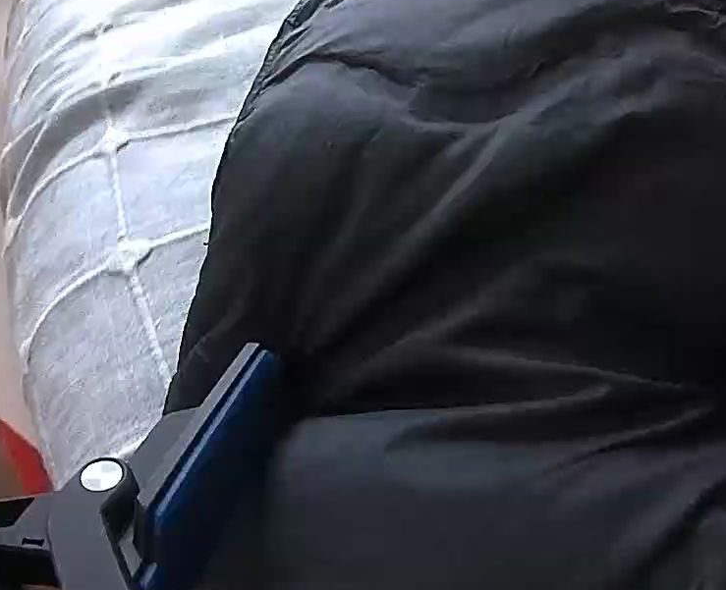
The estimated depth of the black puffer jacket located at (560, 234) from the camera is 11.2 cm.
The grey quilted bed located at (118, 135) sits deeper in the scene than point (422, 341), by 15.2 cm.
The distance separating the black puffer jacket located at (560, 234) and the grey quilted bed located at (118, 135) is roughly 22.9 cm.
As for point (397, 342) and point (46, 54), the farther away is point (46, 54).
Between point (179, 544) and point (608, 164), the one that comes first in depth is point (179, 544).
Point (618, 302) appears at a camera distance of 10.9 cm.
